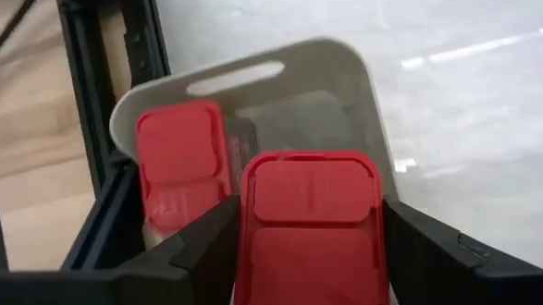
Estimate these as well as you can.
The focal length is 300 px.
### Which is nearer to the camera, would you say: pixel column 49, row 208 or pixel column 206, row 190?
Pixel column 206, row 190.

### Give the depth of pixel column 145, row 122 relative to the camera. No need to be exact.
0.16 m.

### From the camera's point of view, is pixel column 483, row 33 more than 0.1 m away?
Yes.

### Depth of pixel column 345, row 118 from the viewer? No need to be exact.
0.22 m.

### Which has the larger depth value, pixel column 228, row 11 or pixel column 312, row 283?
Pixel column 228, row 11.

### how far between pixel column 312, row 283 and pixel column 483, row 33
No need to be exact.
0.22 m.

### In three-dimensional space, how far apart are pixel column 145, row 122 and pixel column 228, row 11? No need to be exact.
0.13 m.

